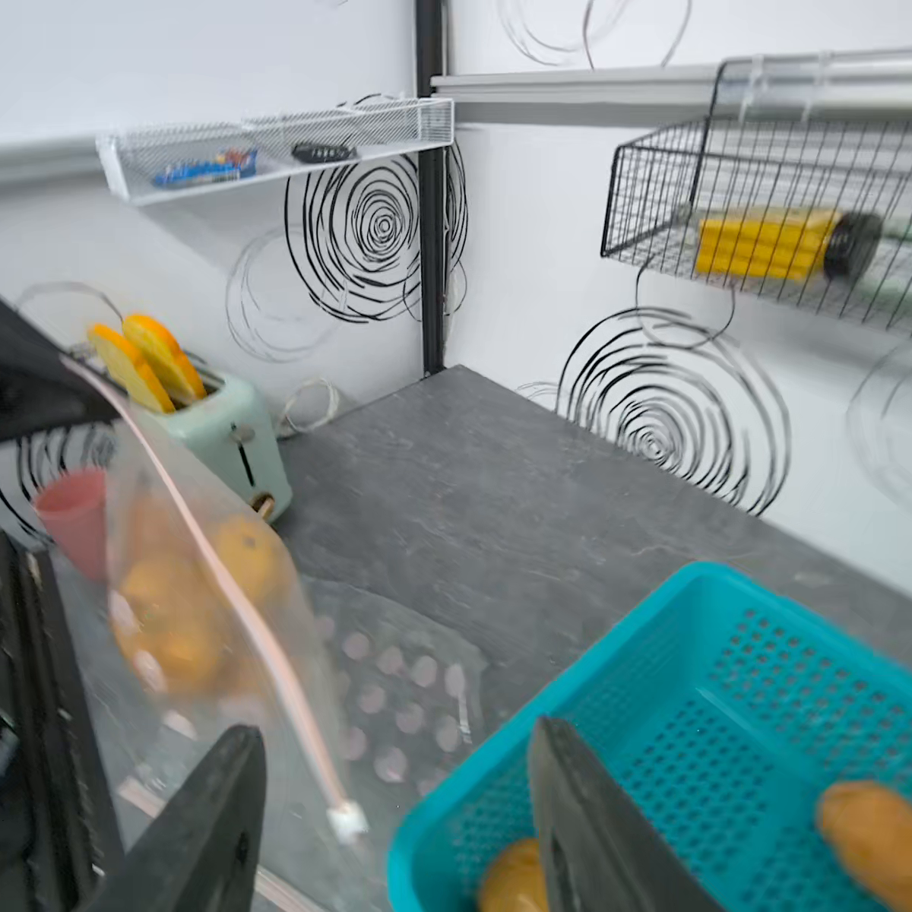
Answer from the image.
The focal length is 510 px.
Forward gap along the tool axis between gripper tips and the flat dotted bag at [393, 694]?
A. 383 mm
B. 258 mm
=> B.
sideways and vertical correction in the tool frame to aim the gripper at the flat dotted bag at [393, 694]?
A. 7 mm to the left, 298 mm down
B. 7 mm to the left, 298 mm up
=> A.
